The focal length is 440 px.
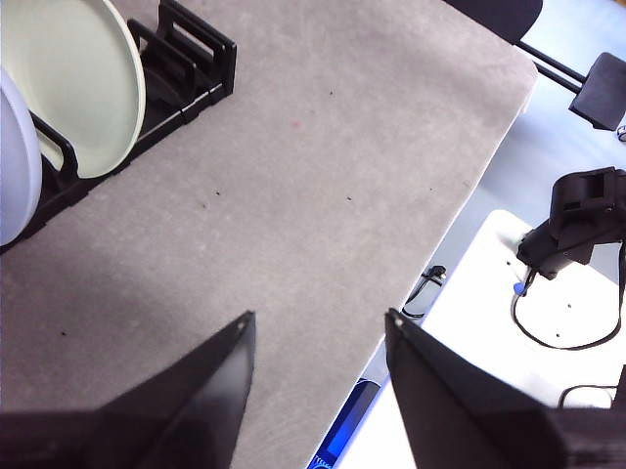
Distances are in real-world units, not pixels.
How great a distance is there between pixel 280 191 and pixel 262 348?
7.75 inches

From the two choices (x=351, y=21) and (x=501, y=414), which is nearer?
(x=501, y=414)

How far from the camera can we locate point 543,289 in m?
0.568

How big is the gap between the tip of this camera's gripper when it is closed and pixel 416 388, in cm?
3.8

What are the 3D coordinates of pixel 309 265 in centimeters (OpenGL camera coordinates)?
(-1.3, -3.5, -51.2)

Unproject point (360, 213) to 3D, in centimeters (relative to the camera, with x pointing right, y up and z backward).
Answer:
(5.1, 2.8, -56.5)

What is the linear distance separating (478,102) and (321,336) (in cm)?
48.6

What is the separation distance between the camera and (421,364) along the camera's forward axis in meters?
0.098

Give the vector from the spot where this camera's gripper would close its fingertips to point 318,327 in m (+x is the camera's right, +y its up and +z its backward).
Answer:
(-0.002, -0.073, -0.346)

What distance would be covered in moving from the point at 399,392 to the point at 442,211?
50.9cm

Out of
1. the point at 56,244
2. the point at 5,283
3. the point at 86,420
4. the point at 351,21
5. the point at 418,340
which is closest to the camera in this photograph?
the point at 86,420

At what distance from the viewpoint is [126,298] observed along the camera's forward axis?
445 mm

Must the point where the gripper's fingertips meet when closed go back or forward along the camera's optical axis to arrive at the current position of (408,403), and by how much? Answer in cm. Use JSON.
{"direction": "back", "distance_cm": 2.4}

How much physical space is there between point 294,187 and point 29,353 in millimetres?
325

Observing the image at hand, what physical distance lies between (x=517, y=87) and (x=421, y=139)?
0.252 metres

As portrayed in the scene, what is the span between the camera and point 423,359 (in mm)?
98

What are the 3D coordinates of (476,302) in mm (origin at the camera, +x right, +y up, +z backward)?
(190, -82, -543)

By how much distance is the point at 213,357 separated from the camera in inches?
3.92

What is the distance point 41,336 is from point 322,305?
0.272 m

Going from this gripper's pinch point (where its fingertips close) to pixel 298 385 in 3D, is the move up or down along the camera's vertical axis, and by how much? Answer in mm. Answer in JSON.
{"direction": "down", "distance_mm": 124}

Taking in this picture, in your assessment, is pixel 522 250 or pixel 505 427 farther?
pixel 522 250

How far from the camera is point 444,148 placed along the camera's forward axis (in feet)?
2.156

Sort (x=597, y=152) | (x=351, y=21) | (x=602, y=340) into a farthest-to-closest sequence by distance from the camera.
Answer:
(x=597, y=152)
(x=351, y=21)
(x=602, y=340)

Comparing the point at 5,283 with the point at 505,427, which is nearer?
the point at 505,427

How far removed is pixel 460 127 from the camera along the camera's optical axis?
0.687 metres

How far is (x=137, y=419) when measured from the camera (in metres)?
0.066

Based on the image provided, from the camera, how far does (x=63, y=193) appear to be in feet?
1.515
